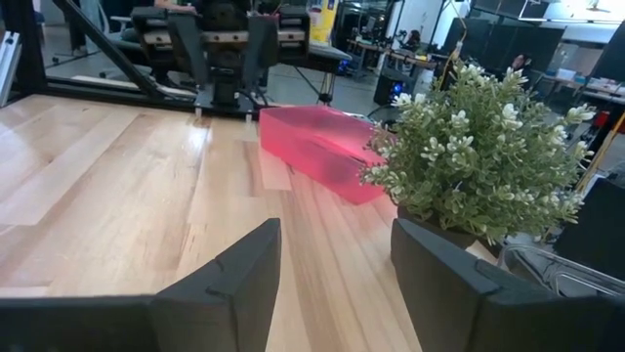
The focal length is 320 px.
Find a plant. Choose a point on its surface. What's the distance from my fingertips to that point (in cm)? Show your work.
Where the fingertips would meet: pixel (340, 232), depth: about 10.9 cm
Plant: pixel (479, 170), depth: about 23.2 cm
Ahead = object depth - fingertip depth = 23.2 - 10.9 = 12.3 cm
Right of the fingertips: about 11.4 cm
Down from the fingertips: about -2.4 cm
Total distance = sqrt(ahead^2 + right^2 + down^2) = sqrt(12.3^2 + 11.4^2 + (-2.4)^2) = 16.9 cm
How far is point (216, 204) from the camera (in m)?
0.399
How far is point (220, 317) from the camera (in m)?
0.049
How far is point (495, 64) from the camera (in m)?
4.186
